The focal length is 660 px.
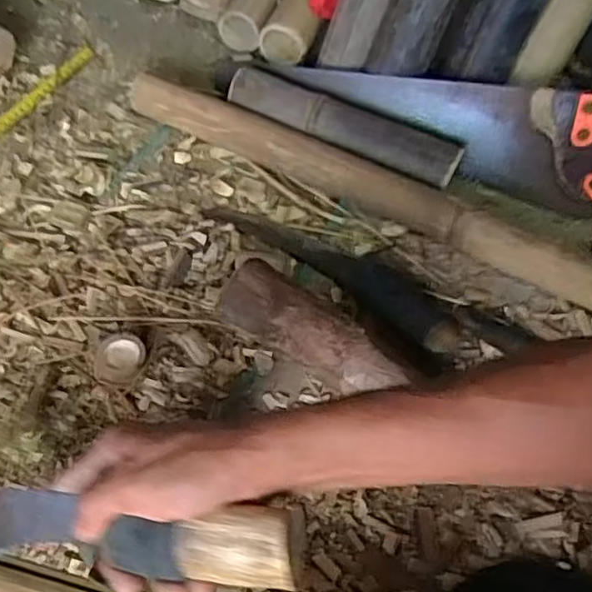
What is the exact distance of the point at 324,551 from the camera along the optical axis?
1.721ft

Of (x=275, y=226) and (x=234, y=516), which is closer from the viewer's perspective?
(x=234, y=516)

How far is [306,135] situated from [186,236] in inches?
6.56

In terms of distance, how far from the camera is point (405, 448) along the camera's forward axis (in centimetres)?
35.9

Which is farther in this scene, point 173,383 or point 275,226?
point 275,226

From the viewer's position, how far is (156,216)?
2.341 feet

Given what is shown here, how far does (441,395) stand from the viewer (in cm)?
36.3

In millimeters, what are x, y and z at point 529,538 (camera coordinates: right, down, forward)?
(194, 205, 546)

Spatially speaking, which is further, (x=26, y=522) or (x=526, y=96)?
(x=526, y=96)

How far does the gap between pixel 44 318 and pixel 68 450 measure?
0.14 metres

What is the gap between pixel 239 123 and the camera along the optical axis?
0.74 meters

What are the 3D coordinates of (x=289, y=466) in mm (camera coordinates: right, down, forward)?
(-4, 93, 349)

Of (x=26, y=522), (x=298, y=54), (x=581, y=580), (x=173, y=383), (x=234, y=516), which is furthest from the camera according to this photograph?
(x=298, y=54)

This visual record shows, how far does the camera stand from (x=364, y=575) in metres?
0.52

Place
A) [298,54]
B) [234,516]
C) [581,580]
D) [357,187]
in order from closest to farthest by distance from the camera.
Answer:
[234,516], [581,580], [357,187], [298,54]

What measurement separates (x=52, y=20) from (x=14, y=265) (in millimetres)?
387

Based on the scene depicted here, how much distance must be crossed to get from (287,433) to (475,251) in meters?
0.40

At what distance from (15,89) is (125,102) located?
0.433 feet

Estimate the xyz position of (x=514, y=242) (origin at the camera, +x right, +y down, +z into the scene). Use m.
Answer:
(0.210, -0.047, 0.670)

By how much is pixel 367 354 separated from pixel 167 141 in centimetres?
36.4

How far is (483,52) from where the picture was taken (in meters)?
0.77

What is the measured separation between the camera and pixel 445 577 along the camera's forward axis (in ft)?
1.72

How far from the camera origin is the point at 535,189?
0.75 metres
